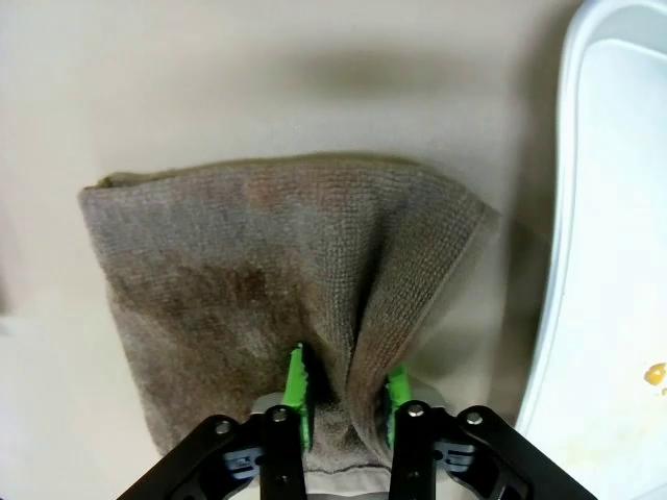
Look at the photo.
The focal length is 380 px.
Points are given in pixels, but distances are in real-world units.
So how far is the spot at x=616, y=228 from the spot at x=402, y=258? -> approx 9.7cm
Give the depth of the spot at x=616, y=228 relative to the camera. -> Depth: 12.6cm.
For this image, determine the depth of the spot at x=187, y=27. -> Estimated at 11.4cm.
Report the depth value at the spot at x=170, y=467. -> 7.5cm or so.
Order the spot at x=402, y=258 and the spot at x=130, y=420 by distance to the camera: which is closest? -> That's the spot at x=402, y=258.
